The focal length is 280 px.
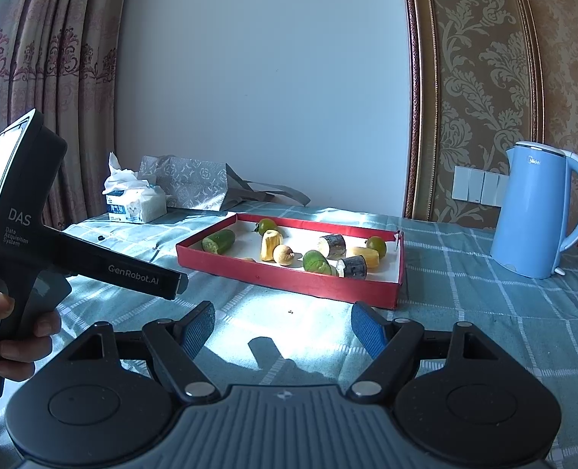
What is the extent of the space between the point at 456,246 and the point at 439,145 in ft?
0.99

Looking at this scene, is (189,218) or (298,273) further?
(189,218)

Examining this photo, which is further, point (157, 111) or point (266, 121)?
point (157, 111)

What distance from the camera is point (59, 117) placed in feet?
2.51

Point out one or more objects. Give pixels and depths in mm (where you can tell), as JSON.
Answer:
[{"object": "red tray", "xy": [286, 281], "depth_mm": 343}, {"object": "blue kettle", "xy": [533, 209]}]

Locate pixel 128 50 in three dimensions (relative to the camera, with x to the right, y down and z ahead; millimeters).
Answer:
(-754, -876, 973)

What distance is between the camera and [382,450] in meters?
0.04

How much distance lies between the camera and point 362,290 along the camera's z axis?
31.0 cm

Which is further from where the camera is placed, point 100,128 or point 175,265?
point 100,128

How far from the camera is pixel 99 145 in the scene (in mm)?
1050

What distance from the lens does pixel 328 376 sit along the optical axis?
0.719 ft

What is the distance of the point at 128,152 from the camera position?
113.7 centimetres

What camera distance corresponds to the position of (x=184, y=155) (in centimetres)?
102.8

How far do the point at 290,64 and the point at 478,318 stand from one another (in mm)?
846

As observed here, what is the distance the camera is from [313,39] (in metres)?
0.73

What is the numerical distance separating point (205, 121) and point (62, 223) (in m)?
0.72

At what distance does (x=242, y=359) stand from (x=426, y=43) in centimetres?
79.8

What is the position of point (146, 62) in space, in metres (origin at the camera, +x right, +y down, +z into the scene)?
(-0.622, -0.760, 0.963)
